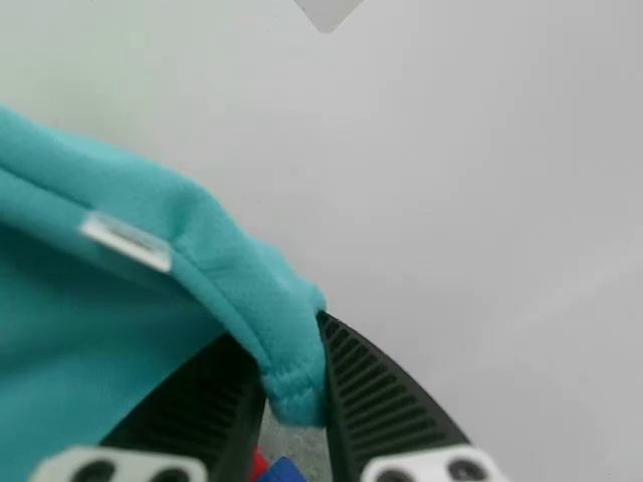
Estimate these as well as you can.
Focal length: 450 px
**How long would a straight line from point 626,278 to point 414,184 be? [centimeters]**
Straight line: 25.6cm.

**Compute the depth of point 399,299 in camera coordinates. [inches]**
Approximately 22.9in.

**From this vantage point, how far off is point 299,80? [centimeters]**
Around 55.1cm.

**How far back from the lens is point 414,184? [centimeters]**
Close to 54.8cm.

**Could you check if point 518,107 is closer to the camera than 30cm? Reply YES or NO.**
NO

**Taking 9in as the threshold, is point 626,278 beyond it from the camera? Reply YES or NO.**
YES

